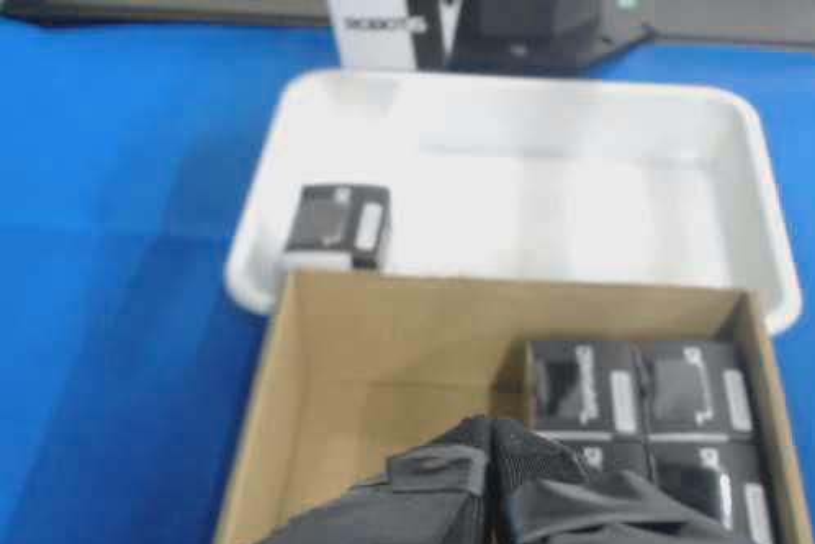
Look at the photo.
Operator: 8.6 cm of clearance, enough for the small black box at x=693, y=380? Return a boolean.
Robot: True
Operator: Tell me the distance from the viewpoint to the small black box at x=693, y=380.
Robot: Approx. 45.2 cm.
